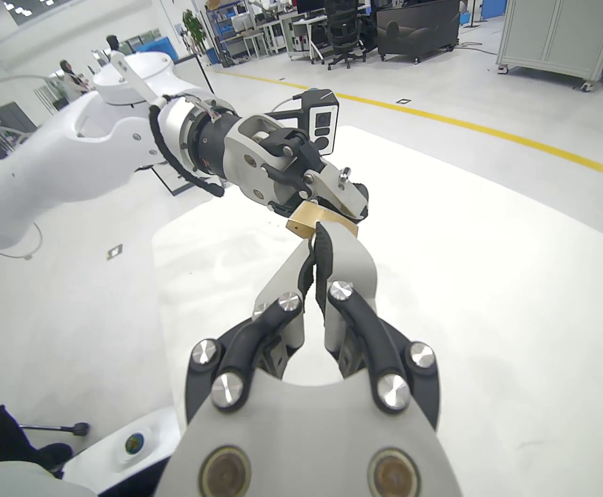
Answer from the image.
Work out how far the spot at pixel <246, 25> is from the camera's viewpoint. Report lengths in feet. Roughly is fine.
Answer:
14
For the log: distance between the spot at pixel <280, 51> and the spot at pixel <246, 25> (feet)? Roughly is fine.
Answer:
3
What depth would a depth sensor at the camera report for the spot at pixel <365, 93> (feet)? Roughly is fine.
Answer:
8
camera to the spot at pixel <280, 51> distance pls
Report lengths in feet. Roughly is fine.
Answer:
17
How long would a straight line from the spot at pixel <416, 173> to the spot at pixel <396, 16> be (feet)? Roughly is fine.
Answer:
12
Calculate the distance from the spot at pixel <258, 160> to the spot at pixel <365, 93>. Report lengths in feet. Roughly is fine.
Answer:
10
